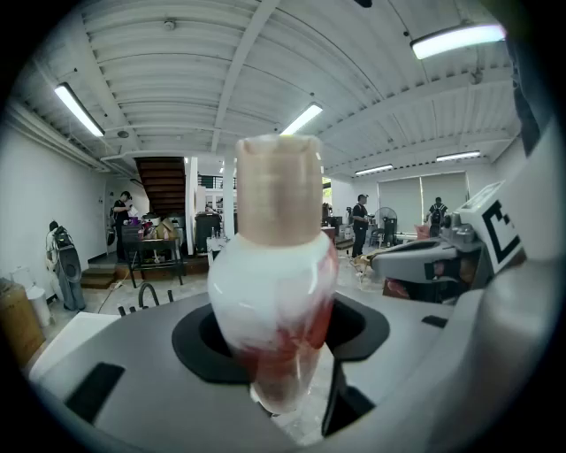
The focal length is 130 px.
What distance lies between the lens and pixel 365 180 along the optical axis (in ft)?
18.045

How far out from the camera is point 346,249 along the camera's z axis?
15.178 feet

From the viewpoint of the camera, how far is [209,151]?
2619 mm

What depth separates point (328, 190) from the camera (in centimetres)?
652.4

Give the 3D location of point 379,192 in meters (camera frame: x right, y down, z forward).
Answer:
(4.394, -1.442, 5.184)

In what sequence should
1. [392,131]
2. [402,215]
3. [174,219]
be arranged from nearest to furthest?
[392,131], [174,219], [402,215]

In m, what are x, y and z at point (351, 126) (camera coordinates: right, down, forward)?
(1.216, -1.740, 1.892)

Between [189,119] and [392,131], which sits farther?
[392,131]

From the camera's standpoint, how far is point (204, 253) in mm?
2886

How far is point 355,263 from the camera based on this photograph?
2379 mm

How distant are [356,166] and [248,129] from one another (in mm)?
3629

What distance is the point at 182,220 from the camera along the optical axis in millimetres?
3175

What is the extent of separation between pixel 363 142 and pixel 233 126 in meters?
3.004

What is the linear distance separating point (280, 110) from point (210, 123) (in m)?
1.283

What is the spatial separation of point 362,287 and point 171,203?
5557 millimetres

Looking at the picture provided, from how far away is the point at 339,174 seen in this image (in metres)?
5.437

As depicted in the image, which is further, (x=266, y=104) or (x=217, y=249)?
(x=217, y=249)

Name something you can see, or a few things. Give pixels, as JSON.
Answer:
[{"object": "tan cap", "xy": [278, 186]}]
